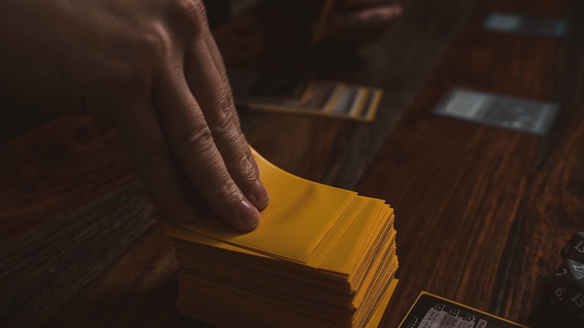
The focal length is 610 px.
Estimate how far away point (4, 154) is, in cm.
35.7
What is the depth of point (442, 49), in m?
0.57
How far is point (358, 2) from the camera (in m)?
0.53
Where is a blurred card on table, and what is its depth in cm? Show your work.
Position in the image: (497, 111)
Endpoints: (440, 103), (552, 119)
Size in pixels = √((552 - 440)² + (119 - 103)²) = 113 px
Physical size ≈ 8.3 cm
Depth = focal length × physical size / size in pixels = 610 × 8.3 / 113 = 44.8 cm
